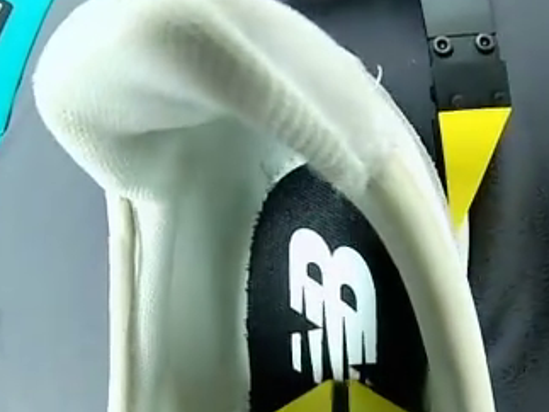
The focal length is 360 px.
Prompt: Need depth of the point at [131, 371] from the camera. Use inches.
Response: It's roughly 2.9 inches from the lens.

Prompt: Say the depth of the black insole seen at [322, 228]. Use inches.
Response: I'd say 4.3 inches.

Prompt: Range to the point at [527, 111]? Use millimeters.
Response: Close to 115 millimeters.

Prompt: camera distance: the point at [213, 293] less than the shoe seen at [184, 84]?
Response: nope

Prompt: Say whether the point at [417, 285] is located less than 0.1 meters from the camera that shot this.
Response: yep

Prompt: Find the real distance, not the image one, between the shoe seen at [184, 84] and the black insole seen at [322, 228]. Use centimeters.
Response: roughly 6.7 centimeters

